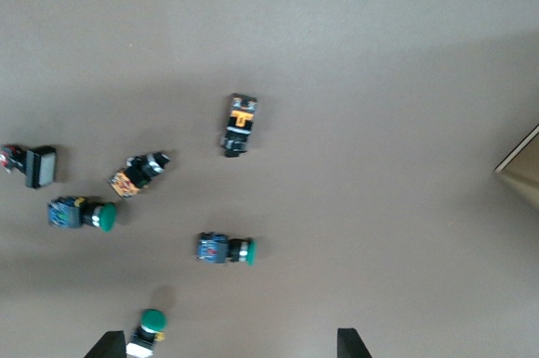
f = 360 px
Q: How far is the green push buttons located at (x=226, y=249) in front of your fingers, counting only the direction they point? Roughly is fine. Tell me briefly.
A: 33 cm or so.
Q: Quick one: is the green push buttons located at (x=226, y=249) leftward of the tool tip? Reply YES or NO.
A: YES
